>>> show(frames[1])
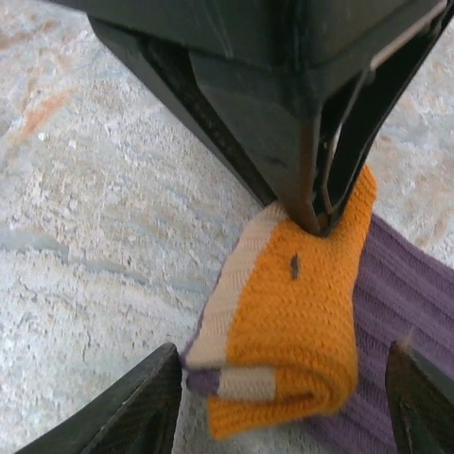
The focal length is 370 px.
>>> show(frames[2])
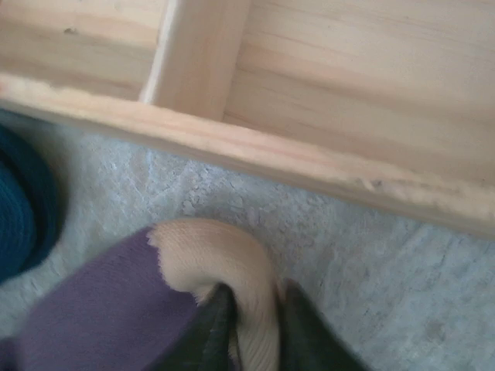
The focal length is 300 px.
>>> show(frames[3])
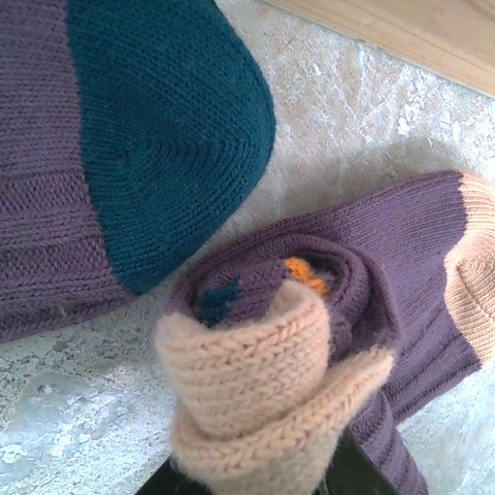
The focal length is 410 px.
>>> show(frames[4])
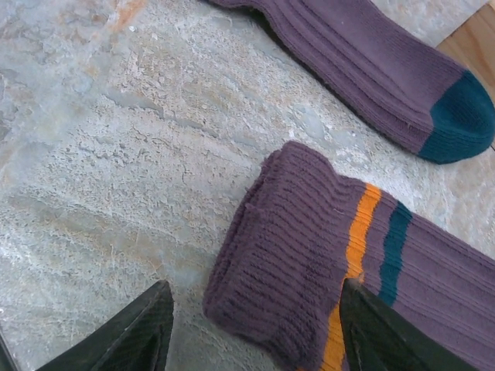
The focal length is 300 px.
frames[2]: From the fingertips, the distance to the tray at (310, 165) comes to 5.6 cm.
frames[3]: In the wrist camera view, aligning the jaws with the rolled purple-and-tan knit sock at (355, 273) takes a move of 2.2 cm to the right and 2.2 cm up.
